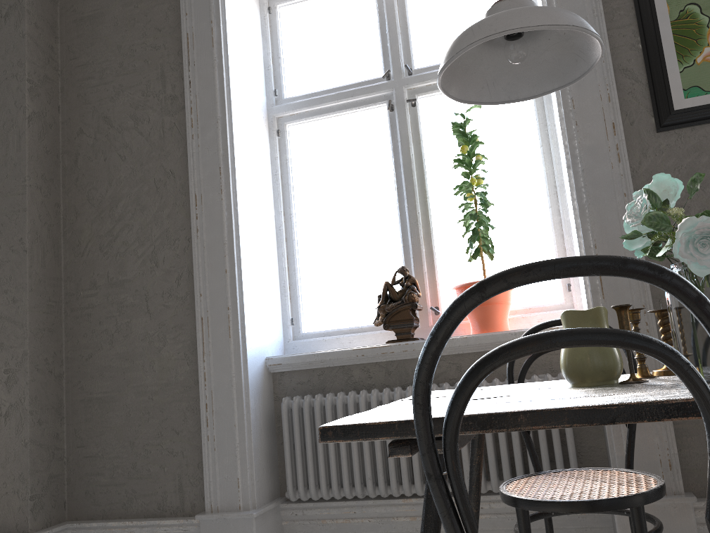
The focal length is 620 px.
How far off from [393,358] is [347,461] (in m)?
0.45

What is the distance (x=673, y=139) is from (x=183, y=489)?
2323mm

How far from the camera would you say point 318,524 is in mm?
2588

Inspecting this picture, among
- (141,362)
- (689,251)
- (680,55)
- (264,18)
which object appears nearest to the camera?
(689,251)

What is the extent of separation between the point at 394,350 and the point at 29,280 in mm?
1596

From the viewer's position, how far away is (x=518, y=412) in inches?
37.2

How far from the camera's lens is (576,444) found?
2.34 m

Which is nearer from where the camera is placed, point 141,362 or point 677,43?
point 677,43

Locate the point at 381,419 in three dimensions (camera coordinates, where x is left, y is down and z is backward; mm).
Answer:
(-44, 255, -1041)

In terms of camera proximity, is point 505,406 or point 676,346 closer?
point 505,406

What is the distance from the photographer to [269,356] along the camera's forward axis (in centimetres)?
273

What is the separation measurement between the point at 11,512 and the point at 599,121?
2774mm

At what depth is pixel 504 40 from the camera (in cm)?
151

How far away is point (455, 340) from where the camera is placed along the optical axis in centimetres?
248

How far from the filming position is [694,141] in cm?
214

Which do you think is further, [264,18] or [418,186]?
[264,18]

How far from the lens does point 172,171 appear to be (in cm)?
281

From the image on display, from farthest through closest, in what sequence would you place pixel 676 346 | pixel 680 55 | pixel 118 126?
pixel 118 126 → pixel 680 55 → pixel 676 346

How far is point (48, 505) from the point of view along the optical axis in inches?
105

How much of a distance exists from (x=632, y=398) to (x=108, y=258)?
2464mm

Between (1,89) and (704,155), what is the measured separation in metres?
2.97

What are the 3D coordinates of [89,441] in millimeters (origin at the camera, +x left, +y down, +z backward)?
(1153, 763, -2763)

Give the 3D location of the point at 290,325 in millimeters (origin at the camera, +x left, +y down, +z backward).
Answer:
(303, 277, -2940)
